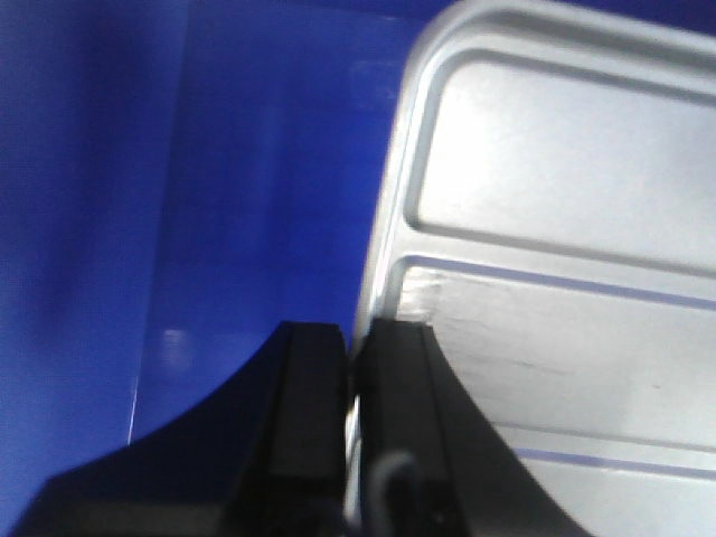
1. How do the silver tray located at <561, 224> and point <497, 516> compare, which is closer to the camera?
point <497, 516>
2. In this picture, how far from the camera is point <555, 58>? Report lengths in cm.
11.6
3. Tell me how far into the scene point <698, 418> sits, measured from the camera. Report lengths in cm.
13.8
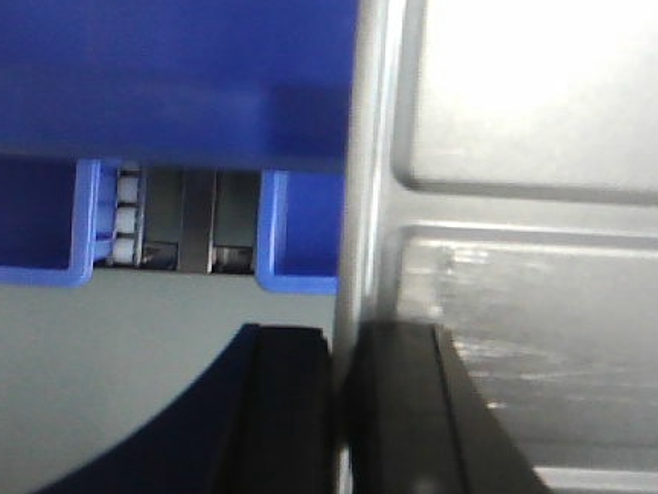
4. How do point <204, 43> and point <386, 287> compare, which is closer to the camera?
point <386, 287>
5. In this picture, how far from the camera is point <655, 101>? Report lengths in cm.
11.5
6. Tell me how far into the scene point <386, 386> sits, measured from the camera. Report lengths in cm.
9.3
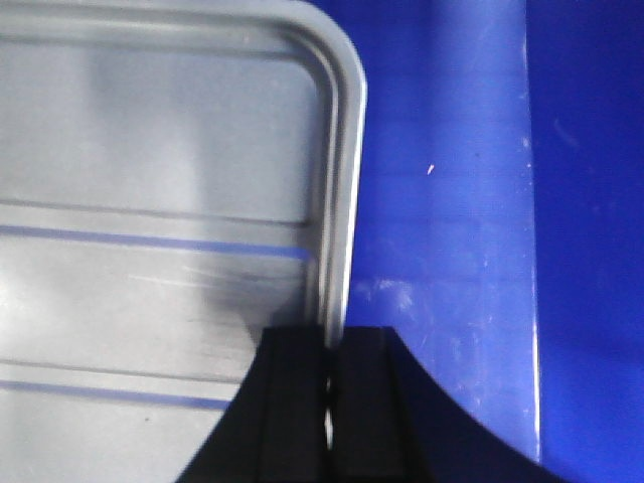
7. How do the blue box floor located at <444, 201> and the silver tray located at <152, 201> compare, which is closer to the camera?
silver tray
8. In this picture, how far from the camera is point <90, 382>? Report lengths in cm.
12.9
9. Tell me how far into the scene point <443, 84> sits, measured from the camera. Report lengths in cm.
27.3
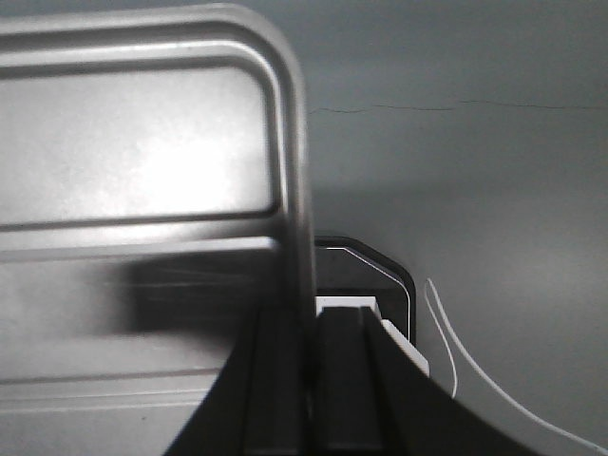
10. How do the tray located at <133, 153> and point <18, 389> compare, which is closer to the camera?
tray located at <133, 153>
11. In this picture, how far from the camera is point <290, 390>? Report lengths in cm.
8.4
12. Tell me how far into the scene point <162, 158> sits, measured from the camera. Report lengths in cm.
12.1
